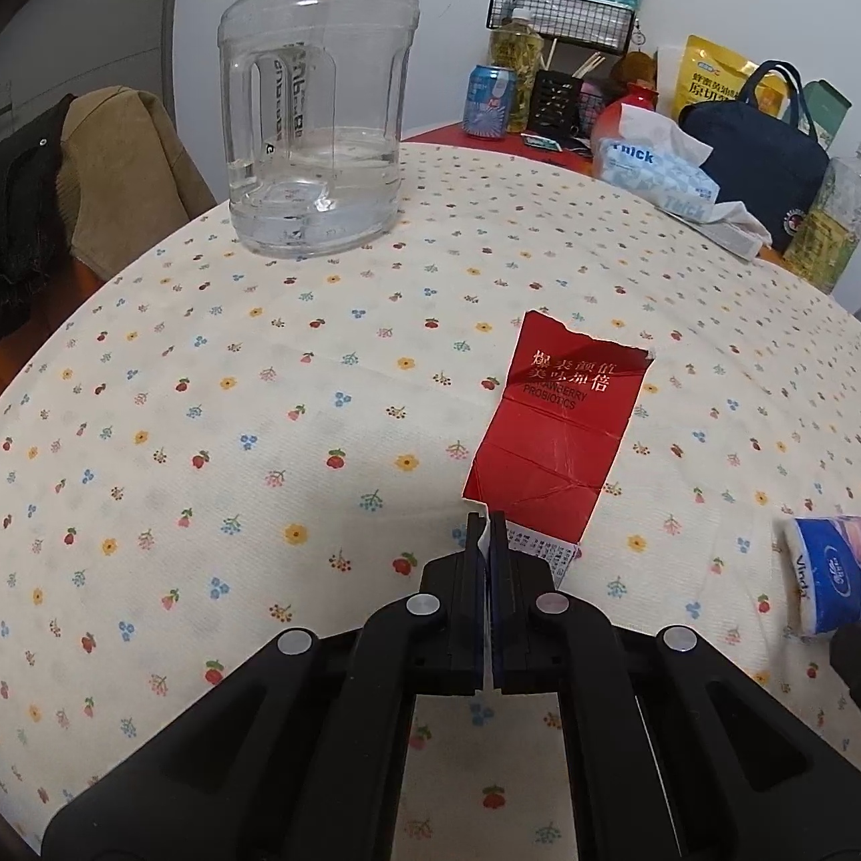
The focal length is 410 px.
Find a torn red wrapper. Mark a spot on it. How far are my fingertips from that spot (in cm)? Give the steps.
Where the fingertips would meet: pixel (480, 527), depth ≈ 13.1 cm
Torn red wrapper: pixel (546, 455), depth ≈ 14.0 cm
Forward = object depth − fingertip depth = 14.0 − 13.1 = 0.9 cm
Right of the fingertips ≈ 2.3 cm
Down from the fingertips ≈ -2.3 cm
Total distance = √(forward² + right² + down²) = √(0.9² + 2.3² + (-2.3)²) = 3.4 cm
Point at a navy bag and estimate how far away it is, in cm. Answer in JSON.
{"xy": [765, 163], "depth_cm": 36.9}
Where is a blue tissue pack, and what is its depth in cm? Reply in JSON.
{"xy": [672, 184], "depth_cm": 35.8}
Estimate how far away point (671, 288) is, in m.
0.267
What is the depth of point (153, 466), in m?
0.124
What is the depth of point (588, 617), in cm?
7.3
